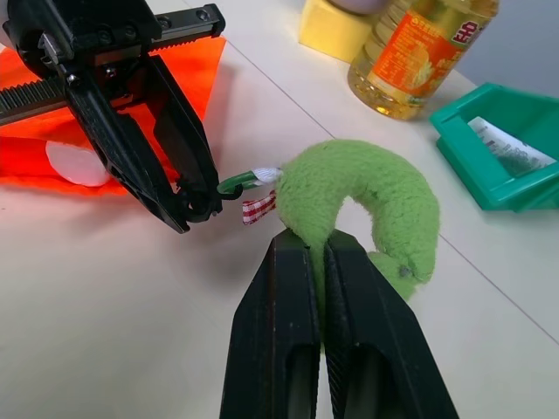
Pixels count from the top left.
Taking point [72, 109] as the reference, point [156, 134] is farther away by 3.2 cm.
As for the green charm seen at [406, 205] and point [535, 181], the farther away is point [535, 181].
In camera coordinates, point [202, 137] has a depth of 14.7 cm.
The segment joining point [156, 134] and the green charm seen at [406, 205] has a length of 11.9 cm.
